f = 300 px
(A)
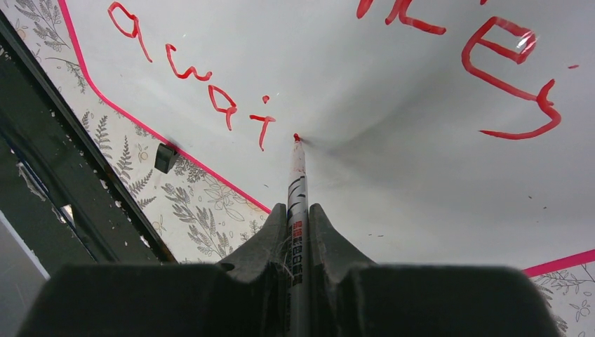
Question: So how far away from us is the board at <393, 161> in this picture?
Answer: About 172 mm.

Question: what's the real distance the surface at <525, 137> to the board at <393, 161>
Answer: About 62 mm.

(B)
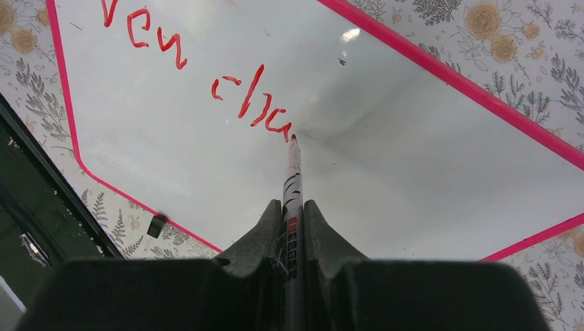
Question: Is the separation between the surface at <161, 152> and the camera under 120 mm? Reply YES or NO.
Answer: NO.

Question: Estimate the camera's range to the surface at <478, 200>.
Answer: About 183 mm.

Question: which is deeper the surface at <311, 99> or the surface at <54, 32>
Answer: The surface at <54, 32>.

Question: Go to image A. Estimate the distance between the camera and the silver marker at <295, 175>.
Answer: About 157 mm.

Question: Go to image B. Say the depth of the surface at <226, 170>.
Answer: About 247 mm.

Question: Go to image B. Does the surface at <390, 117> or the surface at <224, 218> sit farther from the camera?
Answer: The surface at <224, 218>.

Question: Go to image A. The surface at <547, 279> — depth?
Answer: About 278 mm.

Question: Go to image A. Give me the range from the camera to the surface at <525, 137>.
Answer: About 132 mm.

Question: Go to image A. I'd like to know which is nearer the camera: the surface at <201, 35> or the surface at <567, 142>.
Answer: The surface at <567, 142>.

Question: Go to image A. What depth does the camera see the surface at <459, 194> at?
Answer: About 166 mm.

